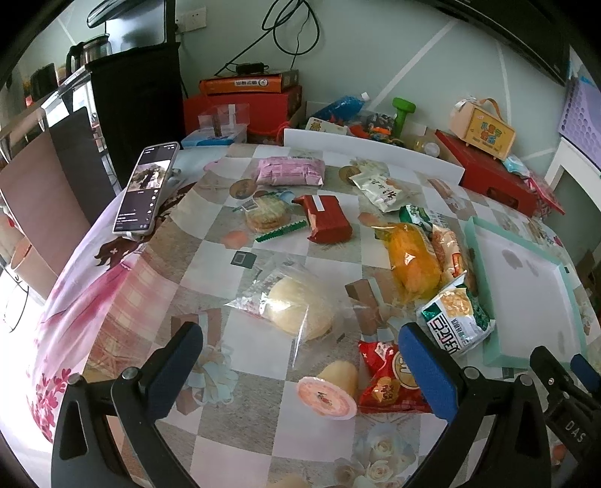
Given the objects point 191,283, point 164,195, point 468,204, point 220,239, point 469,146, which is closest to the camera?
point 191,283

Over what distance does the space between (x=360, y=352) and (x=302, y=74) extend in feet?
2.46

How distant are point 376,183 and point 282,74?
386 mm

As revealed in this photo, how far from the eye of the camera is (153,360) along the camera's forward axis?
6.9 centimetres

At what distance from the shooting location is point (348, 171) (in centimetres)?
36.7

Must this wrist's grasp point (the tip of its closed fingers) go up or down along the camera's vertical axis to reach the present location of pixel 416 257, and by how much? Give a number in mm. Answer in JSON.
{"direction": "up", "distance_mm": 36}

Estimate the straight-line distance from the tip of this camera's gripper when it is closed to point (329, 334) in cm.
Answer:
8.1

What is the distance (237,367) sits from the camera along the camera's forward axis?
175 millimetres

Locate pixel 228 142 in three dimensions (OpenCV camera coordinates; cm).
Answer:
(-15.8, -25.9, 45.3)

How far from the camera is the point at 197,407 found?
148 mm

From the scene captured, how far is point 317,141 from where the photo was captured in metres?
0.42

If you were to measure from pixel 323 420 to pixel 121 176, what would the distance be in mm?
573

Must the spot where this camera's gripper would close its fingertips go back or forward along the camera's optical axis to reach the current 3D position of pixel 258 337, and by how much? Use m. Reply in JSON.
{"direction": "forward", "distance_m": 0.063}

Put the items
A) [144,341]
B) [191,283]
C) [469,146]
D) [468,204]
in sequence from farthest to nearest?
1. [469,146]
2. [468,204]
3. [191,283]
4. [144,341]

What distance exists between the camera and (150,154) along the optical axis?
29.4 centimetres

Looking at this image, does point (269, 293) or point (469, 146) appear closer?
point (269, 293)

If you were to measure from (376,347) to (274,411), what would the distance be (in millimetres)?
96

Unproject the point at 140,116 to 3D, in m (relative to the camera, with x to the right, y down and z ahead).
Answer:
(-0.382, -0.344, 0.378)

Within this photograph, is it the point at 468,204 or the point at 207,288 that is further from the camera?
the point at 468,204

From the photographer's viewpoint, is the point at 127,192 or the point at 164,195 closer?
the point at 127,192

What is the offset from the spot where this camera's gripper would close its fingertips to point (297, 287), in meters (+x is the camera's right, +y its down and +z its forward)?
(-0.001, -0.013, 0.042)

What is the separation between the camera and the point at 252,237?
10.52 inches

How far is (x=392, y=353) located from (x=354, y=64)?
0.75 metres

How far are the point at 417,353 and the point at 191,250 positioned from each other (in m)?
0.24

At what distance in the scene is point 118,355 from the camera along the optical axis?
0.14 m

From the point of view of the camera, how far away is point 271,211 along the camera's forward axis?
264 millimetres

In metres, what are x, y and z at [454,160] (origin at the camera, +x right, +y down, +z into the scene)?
(0.383, -0.244, 0.441)
